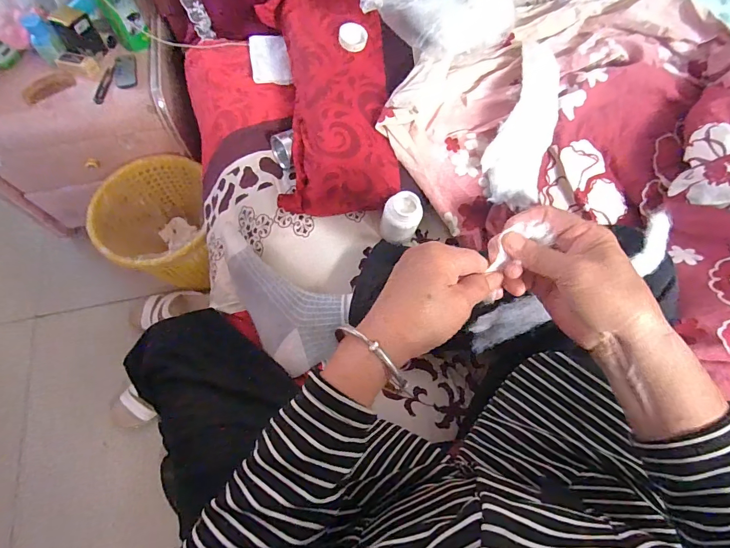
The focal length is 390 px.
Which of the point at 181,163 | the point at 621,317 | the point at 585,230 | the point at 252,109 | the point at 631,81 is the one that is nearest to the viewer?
the point at 621,317

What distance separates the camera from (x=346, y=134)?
1.739ft

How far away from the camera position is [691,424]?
0.875 feet

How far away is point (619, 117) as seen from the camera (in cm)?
53.7

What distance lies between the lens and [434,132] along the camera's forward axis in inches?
21.76

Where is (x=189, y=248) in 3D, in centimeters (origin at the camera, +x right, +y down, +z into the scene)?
(-36.4, -5.4, 81.0)

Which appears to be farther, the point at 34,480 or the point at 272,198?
the point at 34,480

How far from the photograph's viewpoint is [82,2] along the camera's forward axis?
0.81 m

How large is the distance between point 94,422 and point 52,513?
213 mm

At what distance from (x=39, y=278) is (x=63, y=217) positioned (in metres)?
0.18

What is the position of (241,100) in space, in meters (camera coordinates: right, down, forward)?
(-0.199, -0.279, 0.628)

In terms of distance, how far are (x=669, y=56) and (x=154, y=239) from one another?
105.3 centimetres

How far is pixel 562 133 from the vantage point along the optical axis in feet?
1.75

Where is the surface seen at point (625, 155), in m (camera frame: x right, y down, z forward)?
(0.364, -0.165, 0.545)

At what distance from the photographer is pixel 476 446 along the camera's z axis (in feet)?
1.22

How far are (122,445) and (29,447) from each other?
193 millimetres

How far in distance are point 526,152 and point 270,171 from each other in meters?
0.38

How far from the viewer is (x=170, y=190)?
952 millimetres

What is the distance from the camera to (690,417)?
0.27 m

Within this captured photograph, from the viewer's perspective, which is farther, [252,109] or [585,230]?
[252,109]

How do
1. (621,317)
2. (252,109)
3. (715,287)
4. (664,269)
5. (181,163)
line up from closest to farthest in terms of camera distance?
(621,317)
(664,269)
(715,287)
(252,109)
(181,163)

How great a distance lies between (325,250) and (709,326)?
47.0 centimetres
